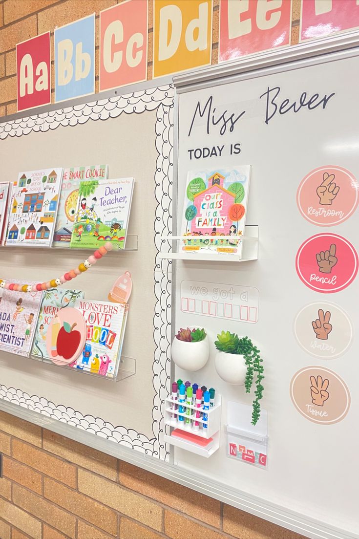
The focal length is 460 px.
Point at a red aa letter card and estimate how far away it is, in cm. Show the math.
Location: (33, 72)
Endpoints: (31, 108), (37, 35)
Size in the image = √((37 − 31)² + (108 − 35)²) = 73 px
Physical size ≈ 28.4 cm
Distance from the camera = focal length × physical size / size in the image = 460 × 28.4 / 73 = 179.0 cm
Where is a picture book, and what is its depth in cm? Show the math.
Location: (215, 209)
Endpoints: (204, 252), (225, 168)
Size in the image = √((225 − 204)² + (252 − 168)²) = 87 px
Physical size ≈ 25.6 cm
Distance from the camera = focal length × physical size / size in the image = 460 × 25.6 / 87 = 135.4 cm
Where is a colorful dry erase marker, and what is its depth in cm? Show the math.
Location: (197, 411)
Endpoints: (196, 432), (199, 389)
Size in the image = √((199 − 196)² + (432 − 389)²) = 43 px
Physical size ≈ 13.0 cm
Distance from the camera = focal length × physical size / size in the image = 460 × 13.0 / 43 = 139.1 cm
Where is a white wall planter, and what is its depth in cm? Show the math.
Location: (190, 354)
Endpoints: (171, 353), (208, 355)
Size in the image = √((208 − 171)² + (355 − 353)²) = 37 px
Physical size ≈ 11.5 cm
Distance from the camera = focal length × physical size / size in the image = 460 × 11.5 / 37 = 143.0 cm
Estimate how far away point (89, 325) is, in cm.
160.8
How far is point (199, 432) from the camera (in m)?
1.369
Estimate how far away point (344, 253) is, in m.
1.228
